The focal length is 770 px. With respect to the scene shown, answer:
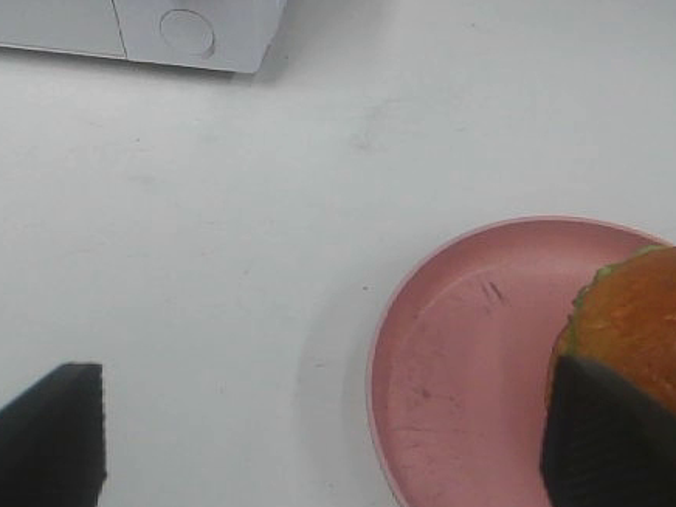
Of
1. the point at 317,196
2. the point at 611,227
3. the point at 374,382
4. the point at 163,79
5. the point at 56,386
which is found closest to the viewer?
the point at 56,386

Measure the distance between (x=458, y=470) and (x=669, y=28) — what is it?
15.73 inches

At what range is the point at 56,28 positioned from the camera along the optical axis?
50.8cm

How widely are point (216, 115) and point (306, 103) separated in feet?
0.202

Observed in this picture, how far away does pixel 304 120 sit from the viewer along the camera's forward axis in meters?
0.514

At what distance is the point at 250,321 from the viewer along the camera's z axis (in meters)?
0.415

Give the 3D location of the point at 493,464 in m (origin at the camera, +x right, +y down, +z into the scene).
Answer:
(0.072, 0.097, 0.366)

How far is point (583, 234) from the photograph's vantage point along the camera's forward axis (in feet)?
1.394

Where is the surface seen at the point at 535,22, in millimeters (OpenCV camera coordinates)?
(151, -176, 587)

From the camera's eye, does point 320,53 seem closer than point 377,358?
No

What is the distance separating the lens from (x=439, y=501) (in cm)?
35.5

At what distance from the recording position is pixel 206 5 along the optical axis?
1.562ft

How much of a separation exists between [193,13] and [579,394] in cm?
42.9

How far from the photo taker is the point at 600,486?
0.342 ft

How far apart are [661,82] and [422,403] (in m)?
0.313

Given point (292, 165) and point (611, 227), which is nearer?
point (611, 227)

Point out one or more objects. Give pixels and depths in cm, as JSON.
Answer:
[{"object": "round pink plate", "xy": [465, 385], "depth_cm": 38.9}]

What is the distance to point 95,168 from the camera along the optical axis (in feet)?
1.585
